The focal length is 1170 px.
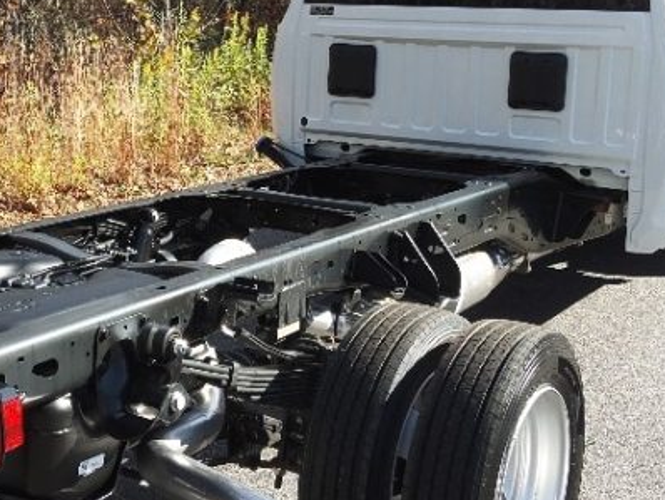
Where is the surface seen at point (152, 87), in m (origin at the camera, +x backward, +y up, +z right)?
(-9.33, 1.32, -1.46)

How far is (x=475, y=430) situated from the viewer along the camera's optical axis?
298 cm

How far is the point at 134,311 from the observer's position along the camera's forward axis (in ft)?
9.80

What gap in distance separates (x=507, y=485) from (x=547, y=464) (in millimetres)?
229

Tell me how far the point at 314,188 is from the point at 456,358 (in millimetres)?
2430

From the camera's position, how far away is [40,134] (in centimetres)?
823

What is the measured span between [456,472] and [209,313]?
0.83 meters

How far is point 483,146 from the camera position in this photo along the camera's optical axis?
5.50 meters

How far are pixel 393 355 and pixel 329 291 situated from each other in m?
0.91

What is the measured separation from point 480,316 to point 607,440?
1.69 metres

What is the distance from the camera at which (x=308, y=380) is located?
3299 millimetres

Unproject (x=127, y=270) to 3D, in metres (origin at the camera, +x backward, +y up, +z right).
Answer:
(-3.54, -0.06, -0.63)

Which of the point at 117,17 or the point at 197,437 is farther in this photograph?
the point at 117,17

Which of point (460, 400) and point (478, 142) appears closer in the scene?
point (460, 400)

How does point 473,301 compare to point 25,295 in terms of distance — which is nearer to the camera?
point 25,295

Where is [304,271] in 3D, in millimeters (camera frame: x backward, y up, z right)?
(-3706, -67, -90)

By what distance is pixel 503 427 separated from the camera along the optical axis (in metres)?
3.01

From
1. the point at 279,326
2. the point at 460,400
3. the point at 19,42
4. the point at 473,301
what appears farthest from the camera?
the point at 19,42

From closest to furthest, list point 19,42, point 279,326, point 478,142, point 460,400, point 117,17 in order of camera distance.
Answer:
point 460,400
point 279,326
point 478,142
point 19,42
point 117,17

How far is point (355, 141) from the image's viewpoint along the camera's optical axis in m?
5.81

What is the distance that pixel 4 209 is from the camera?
24.7ft

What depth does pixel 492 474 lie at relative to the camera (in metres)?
2.98

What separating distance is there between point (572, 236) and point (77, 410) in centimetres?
311
